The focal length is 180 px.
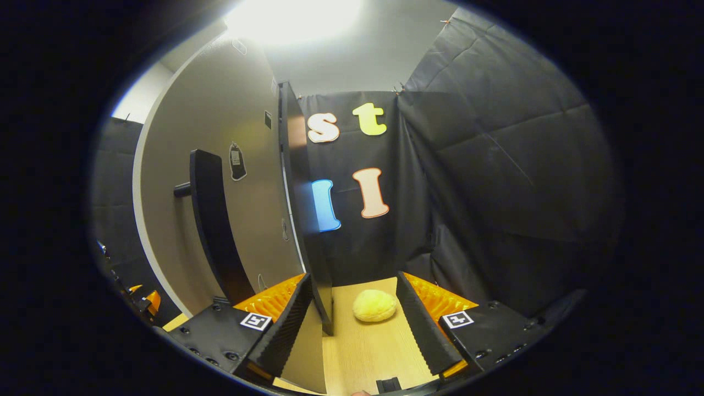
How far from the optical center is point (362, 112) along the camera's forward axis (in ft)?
3.165

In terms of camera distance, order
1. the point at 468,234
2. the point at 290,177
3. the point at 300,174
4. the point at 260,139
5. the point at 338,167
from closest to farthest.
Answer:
the point at 260,139 < the point at 290,177 < the point at 300,174 < the point at 468,234 < the point at 338,167

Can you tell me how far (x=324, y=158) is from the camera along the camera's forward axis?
933 millimetres

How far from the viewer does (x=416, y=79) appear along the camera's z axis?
67.8 cm

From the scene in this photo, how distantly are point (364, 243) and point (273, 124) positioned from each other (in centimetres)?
84.4

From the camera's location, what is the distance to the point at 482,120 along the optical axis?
1.264ft

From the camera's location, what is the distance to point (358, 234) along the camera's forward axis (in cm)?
97.3

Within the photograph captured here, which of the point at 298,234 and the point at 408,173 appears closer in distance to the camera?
the point at 298,234

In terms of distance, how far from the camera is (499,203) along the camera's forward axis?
0.420m

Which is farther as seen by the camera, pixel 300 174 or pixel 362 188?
pixel 362 188

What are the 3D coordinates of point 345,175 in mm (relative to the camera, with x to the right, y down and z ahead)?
(-43, -166, 953)

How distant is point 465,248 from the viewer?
0.697 m

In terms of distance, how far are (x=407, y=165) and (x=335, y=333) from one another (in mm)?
1005

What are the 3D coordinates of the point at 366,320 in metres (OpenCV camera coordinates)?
(0.047, 0.468, 0.482)

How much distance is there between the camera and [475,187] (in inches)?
20.83

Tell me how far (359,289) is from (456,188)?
69.3 cm

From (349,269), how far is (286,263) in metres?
0.761

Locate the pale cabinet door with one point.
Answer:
(242, 220)
